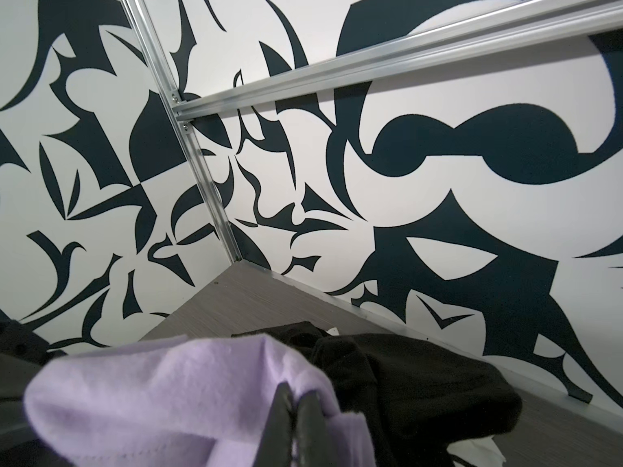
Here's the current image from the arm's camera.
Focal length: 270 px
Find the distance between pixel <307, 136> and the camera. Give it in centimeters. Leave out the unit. 47.0
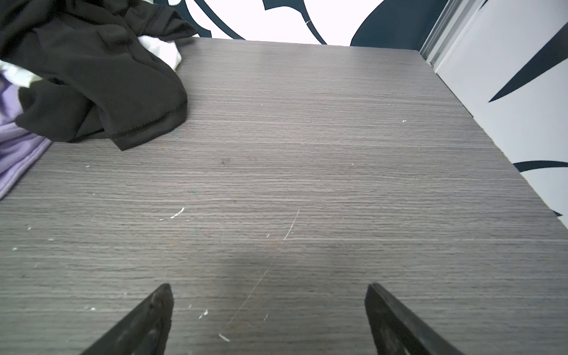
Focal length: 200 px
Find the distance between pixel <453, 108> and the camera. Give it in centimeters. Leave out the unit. 27.4
